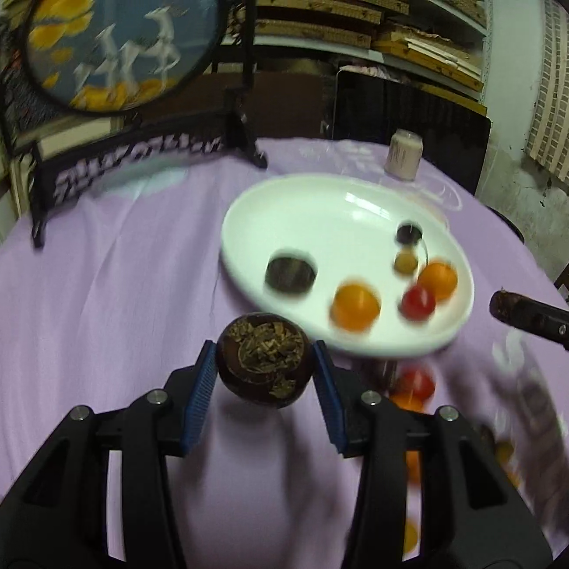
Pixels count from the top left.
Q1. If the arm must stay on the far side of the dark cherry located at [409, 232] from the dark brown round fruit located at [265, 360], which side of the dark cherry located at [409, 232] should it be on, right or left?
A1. right

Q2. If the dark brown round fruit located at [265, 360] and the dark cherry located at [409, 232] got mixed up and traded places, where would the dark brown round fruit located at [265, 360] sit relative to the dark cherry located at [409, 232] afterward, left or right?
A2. right

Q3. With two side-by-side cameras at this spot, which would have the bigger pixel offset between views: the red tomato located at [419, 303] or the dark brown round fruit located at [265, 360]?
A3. the dark brown round fruit

